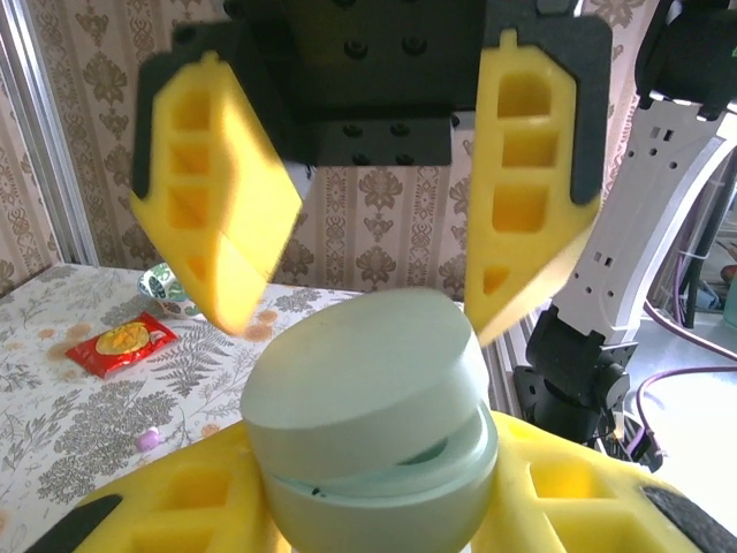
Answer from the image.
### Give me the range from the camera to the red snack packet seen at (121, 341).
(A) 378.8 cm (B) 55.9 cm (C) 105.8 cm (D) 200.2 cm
B

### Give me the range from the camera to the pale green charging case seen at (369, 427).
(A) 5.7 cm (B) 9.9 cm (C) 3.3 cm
A

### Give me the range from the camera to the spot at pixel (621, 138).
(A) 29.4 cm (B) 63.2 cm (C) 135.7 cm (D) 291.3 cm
B

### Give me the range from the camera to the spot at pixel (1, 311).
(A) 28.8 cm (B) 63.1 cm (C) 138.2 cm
B

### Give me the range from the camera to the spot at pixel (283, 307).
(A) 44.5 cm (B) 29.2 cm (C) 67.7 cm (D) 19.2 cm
C

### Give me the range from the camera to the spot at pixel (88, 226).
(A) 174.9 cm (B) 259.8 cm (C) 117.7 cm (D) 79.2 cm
D

